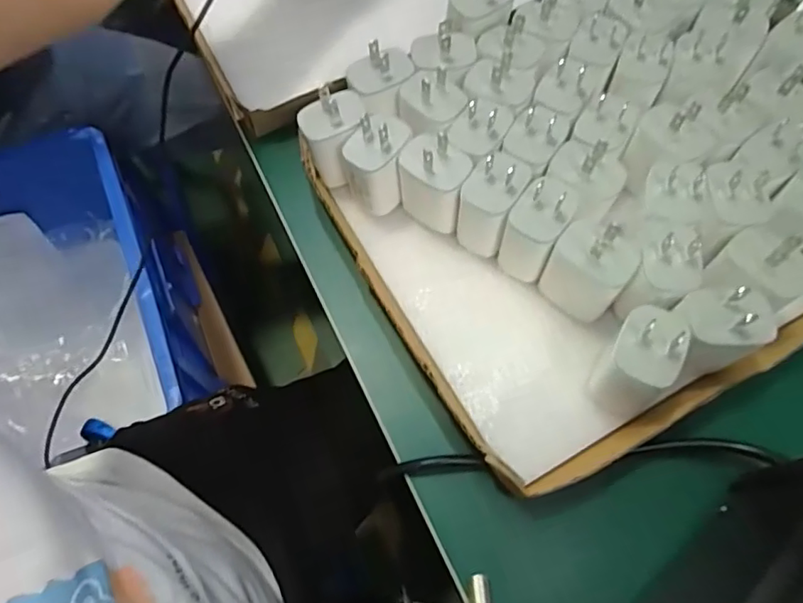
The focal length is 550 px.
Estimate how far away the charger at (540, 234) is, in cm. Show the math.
Edge pixels: (560, 180), (506, 274)
Real span ≈ 6.1 cm
Span in the image = √((560 - 506)² + (274 - 180)²) = 108 px
Distance from the camera = focal length · real span / span in the image = 550 · 6.1 / 108 = 31.1 cm
